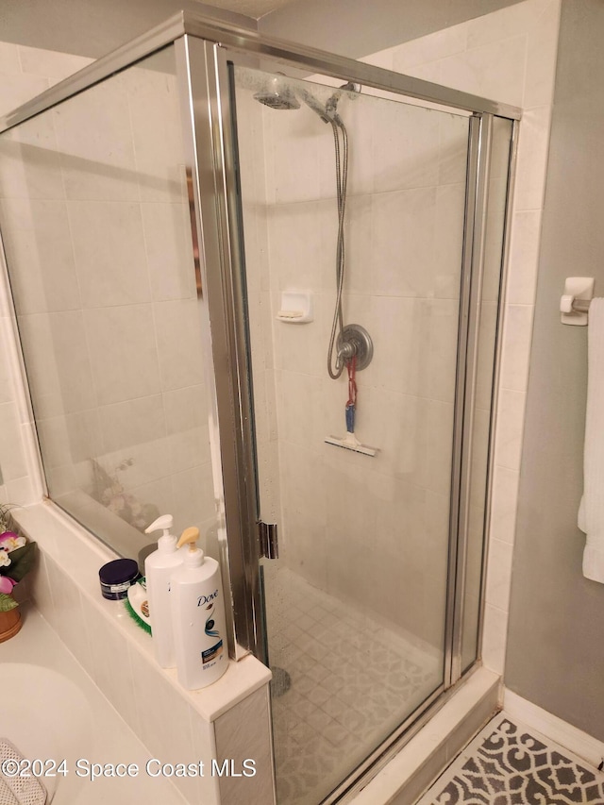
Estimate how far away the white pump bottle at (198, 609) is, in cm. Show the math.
Edges: (190, 527), (204, 687)
True size ≈ 26.1 cm
Size in pixels = sqrt((204 - 190)^2 + (687 - 527)^2) = 161 px
Focal length ≈ 530 px
Distance = focal length * true size / size in pixels = 530 * 26.1 / 161 = 85.9 cm
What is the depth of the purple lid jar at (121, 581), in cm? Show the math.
Edges: (98, 576), (141, 576)
True size ≈ 9.0 cm
Size in pixels = 141 - 98 = 43 px
Distance = focal length * true size / size in pixels = 530 * 9.0 / 43 = 110.9 cm
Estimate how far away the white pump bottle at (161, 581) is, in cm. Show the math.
Edges: (168, 514), (164, 668)
True size ≈ 26.3 cm
Size in pixels = sqrt((168 - 164)^2 + (668 - 514)^2) = 154 px
Distance = focal length * true size / size in pixels = 530 * 26.3 / 154 = 90.5 cm
